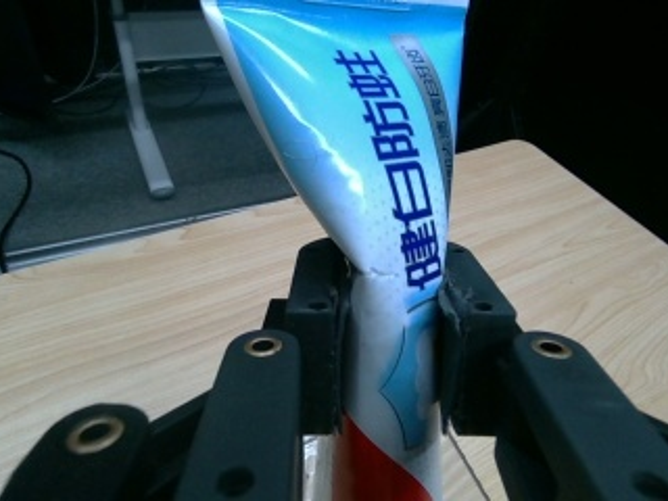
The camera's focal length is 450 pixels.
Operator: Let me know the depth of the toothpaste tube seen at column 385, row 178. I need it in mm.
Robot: 83mm.
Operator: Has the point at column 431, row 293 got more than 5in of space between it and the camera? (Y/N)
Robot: N.
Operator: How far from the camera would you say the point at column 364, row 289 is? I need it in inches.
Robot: 3.3in.
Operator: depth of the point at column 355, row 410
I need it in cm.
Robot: 8.6cm.
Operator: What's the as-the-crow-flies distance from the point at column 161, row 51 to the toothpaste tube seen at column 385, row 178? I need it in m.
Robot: 1.595m.
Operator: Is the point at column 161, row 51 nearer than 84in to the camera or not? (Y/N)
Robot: Y.
